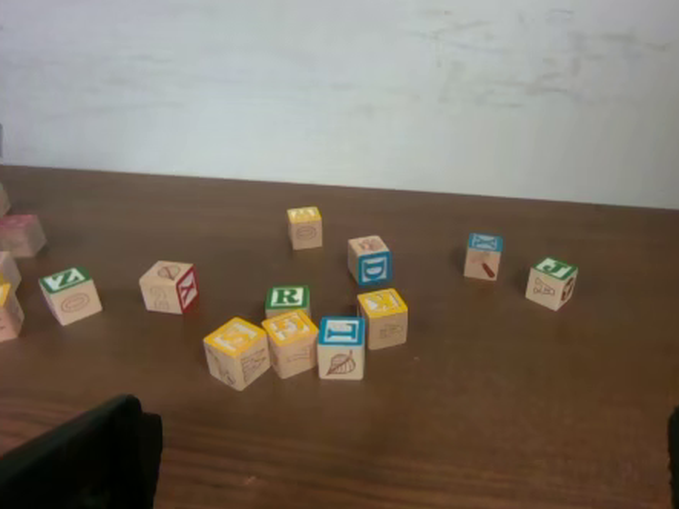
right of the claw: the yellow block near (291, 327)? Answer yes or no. No
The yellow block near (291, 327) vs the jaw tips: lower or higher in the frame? Higher
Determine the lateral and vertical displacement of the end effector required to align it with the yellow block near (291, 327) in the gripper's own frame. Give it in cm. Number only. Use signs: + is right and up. (-6.9, -12.2)
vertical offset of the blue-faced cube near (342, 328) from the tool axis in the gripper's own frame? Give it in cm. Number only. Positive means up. -12.4
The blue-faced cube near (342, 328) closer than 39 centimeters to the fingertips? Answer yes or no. Yes
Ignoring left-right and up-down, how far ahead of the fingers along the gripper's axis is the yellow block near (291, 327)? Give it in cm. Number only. 21.4
